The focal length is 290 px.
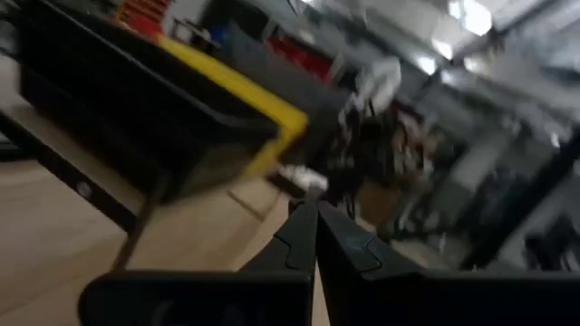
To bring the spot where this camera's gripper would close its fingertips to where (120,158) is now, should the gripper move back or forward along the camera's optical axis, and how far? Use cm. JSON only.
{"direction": "forward", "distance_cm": 6.1}

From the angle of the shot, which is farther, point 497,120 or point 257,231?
point 497,120

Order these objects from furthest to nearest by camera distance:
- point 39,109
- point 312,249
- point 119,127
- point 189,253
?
1. point 189,253
2. point 39,109
3. point 119,127
4. point 312,249

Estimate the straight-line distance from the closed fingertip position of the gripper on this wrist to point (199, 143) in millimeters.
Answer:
72

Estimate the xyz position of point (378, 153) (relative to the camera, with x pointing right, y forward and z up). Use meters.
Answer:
(0.161, 0.548, 0.023)

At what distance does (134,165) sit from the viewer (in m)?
0.17

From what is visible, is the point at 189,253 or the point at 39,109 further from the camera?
the point at 189,253

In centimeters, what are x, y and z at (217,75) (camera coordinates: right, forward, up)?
(-9.3, 37.0, 11.4)

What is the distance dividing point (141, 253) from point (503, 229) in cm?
77.3

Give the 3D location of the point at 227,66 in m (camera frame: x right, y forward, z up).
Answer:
(-0.089, 0.402, 0.136)

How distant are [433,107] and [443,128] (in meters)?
0.37

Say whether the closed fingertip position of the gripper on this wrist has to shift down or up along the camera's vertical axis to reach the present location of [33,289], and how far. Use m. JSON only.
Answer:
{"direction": "down", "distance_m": 0.085}

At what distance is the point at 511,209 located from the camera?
692mm

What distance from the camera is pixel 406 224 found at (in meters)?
3.27

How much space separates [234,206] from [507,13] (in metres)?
4.34

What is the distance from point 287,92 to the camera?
1.284 feet

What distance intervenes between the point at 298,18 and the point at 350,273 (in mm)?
5448

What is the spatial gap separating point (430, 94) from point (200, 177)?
17.175ft

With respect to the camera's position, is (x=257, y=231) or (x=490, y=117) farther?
(x=490, y=117)

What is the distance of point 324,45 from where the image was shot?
16.162 ft

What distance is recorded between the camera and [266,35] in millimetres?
5061

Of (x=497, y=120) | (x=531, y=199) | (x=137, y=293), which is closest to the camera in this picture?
(x=137, y=293)

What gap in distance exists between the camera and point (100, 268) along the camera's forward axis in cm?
29.6

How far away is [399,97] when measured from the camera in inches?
190.95

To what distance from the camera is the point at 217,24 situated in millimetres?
5064

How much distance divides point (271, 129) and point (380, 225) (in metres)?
2.65

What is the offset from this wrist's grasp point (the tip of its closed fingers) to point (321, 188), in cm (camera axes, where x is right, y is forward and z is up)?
(7.1, 70.5, -4.4)
